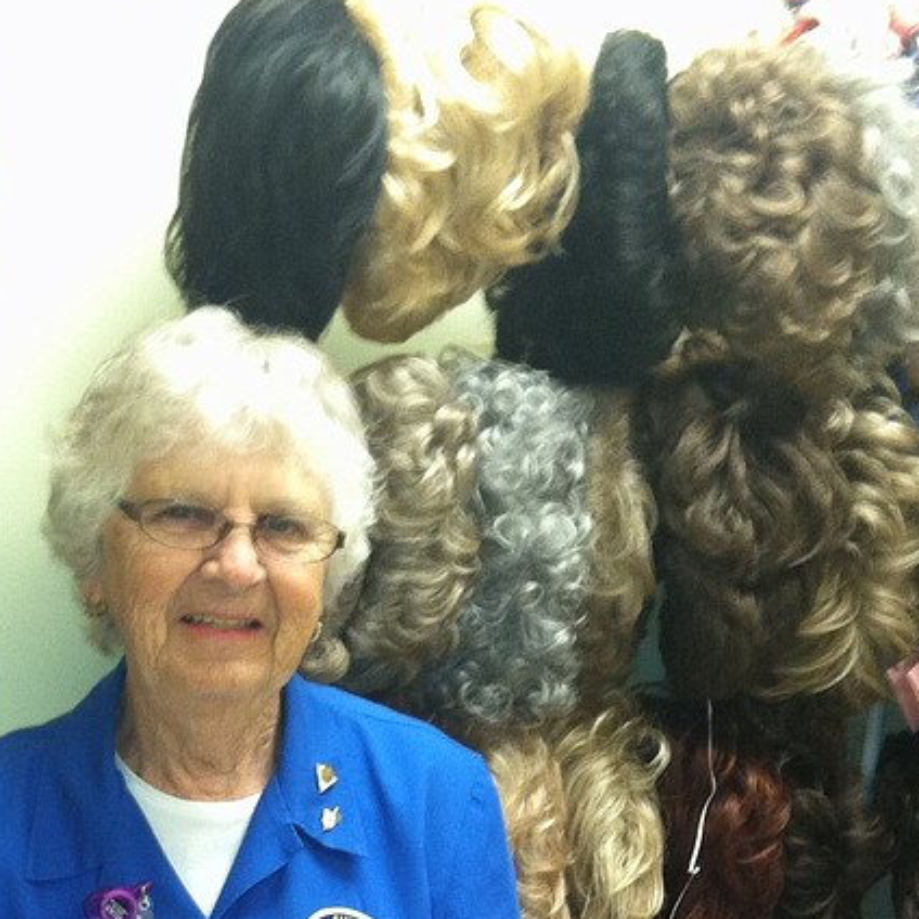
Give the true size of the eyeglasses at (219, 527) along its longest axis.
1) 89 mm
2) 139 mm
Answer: 2) 139 mm
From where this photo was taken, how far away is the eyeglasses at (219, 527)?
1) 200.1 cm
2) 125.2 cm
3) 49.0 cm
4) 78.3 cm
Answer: 2) 125.2 cm
